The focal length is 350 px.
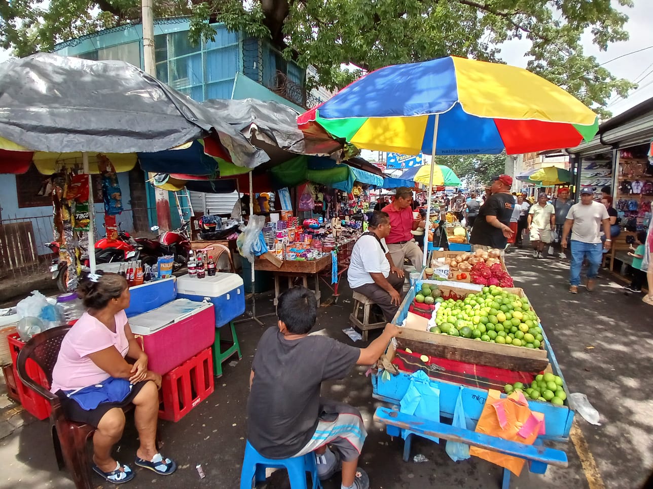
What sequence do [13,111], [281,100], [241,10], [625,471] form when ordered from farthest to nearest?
[281,100] > [241,10] > [625,471] > [13,111]

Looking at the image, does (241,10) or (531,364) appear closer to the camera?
(531,364)

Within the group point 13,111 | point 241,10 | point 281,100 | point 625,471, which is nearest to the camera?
point 13,111

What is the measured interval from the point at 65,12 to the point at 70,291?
12756 mm

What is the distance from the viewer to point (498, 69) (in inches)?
124

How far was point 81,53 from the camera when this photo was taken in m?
12.4

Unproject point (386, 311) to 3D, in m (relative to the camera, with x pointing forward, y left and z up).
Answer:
(4.37, -0.75, -0.84)

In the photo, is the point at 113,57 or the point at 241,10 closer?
the point at 241,10

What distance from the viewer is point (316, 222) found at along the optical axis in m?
7.11

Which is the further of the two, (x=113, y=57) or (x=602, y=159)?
(x=113, y=57)

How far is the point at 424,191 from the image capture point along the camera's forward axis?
22.0m

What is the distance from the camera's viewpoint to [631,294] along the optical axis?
256 inches

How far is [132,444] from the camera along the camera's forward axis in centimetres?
277

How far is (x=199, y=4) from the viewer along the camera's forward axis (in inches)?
386

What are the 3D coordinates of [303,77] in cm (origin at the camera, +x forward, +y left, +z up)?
(1437, 93, 689)

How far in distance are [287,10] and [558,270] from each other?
34.3 ft

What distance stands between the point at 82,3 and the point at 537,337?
48.4 ft

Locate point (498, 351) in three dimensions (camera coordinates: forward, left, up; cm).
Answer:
(258, -127, -79)

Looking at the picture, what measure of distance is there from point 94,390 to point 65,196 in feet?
6.77

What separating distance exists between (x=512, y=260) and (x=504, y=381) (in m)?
8.06

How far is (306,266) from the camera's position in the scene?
5395 mm

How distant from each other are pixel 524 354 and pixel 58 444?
3402 millimetres

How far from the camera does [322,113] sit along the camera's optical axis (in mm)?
3330
